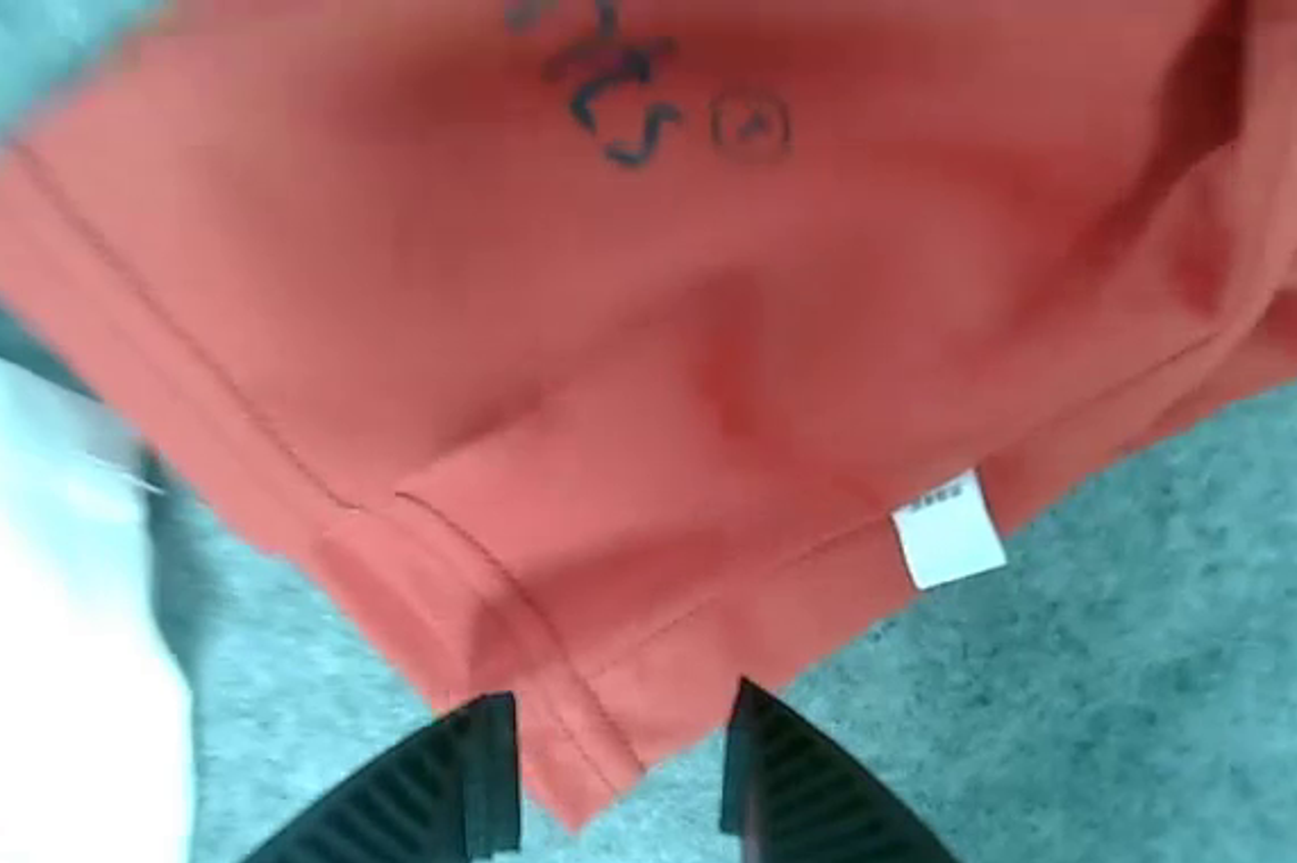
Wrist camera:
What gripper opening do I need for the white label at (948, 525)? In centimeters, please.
1.6 centimeters wide.
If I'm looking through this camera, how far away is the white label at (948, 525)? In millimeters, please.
Depth: 177 millimeters.
